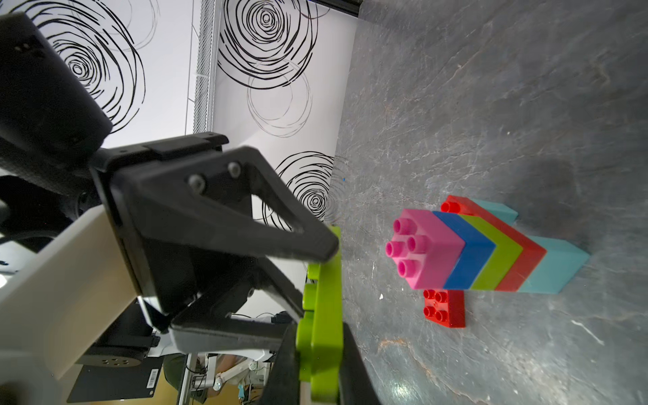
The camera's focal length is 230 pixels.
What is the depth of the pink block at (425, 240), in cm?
12.5
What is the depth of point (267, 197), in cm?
11.7
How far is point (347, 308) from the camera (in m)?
0.466
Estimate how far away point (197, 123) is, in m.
0.588
